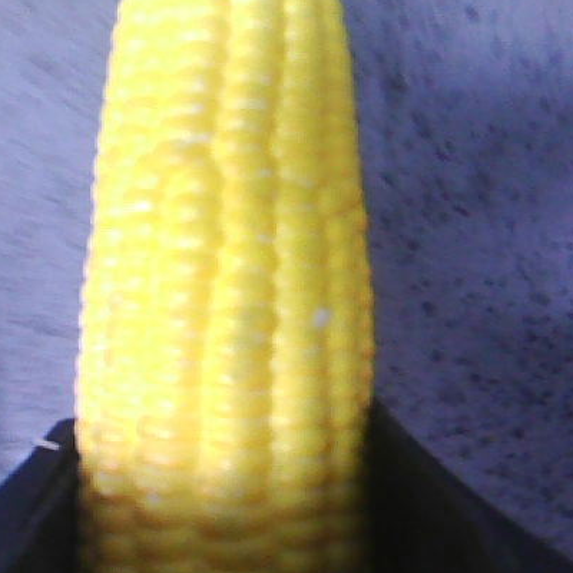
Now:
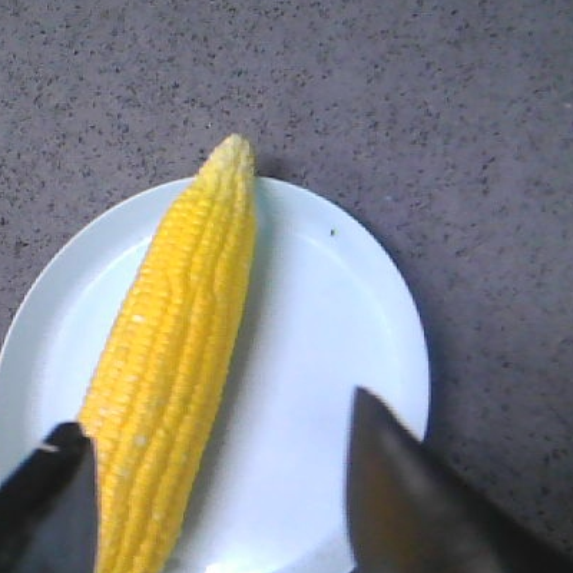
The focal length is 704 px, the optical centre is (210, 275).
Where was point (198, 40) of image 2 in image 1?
out of view
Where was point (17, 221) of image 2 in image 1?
out of view
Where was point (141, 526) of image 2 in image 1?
out of view
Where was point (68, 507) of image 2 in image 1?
on the gripper
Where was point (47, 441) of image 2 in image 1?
on the gripper
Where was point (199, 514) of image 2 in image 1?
out of view
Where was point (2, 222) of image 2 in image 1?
out of view
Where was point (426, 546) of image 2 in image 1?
on the gripper
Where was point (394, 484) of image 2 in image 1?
on the gripper
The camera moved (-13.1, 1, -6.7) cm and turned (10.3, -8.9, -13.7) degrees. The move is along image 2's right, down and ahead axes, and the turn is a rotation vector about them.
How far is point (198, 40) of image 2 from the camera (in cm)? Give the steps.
Same point in image 1: out of view, so can't triangulate
Depth: about 37.3 cm
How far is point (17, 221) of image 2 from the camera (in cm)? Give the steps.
Same point in image 1: out of view, so can't triangulate
Depth: about 36.9 cm
